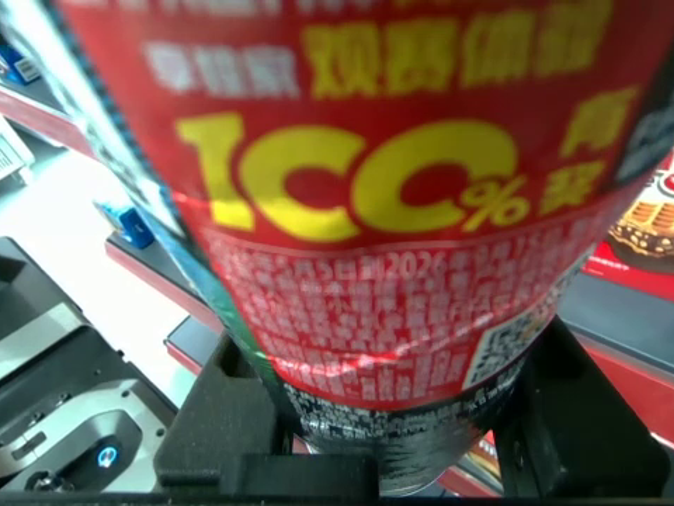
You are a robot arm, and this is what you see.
Which is nearer to us in this shot, point (x=625, y=336) or point (x=107, y=435)?
Answer:
Point (x=625, y=336).
How far do you reckon point (x=107, y=435) is from point (x=625, y=336)?
Answer:
About 409 millimeters.
Do you think point (x=32, y=332) or point (x=598, y=267) is closer to the camera?
Answer:
Point (x=598, y=267).
Point (x=638, y=349) or point (x=122, y=388): which one is farther away from the camera?
Answer:
Point (x=122, y=388).
Along the viewing direction, how far away is point (x=638, y=364)?
Answer:
About 263 millimeters.
How far off is point (x=638, y=349) from point (x=598, y=267)?
Answer:
About 56 millimeters.
need distance point (x=32, y=332) to point (x=638, y=364)
Answer:
About 545 millimeters.
